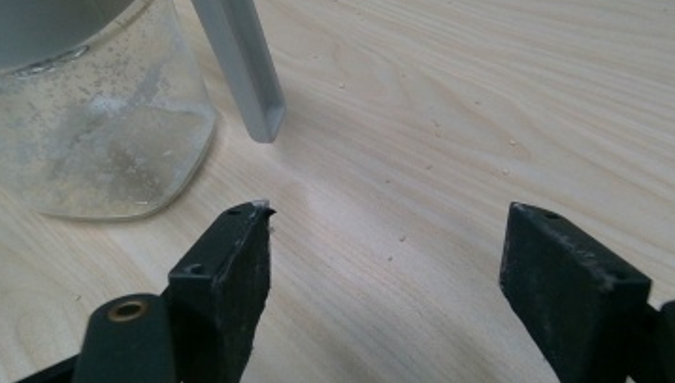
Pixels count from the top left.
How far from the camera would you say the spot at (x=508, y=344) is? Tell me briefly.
In this image, the depth of the spot at (x=508, y=344) is roughly 117 mm.
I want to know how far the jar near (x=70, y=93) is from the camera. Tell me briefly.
The depth of the jar near (x=70, y=93) is 117 mm.
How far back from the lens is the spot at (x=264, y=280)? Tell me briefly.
Seen from the camera, the spot at (x=264, y=280) lies at a depth of 94 mm.
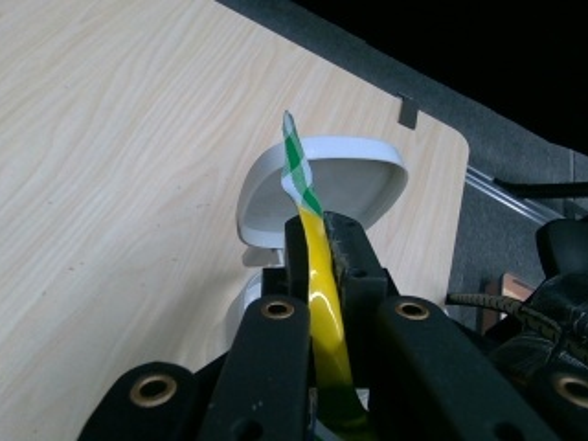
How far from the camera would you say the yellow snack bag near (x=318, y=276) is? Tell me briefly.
In this image, the depth of the yellow snack bag near (x=318, y=276) is roughly 86 mm.
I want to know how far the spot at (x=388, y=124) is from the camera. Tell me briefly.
The depth of the spot at (x=388, y=124) is 452 mm.
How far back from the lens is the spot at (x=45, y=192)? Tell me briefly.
Seen from the camera, the spot at (x=45, y=192) lies at a depth of 297 mm.
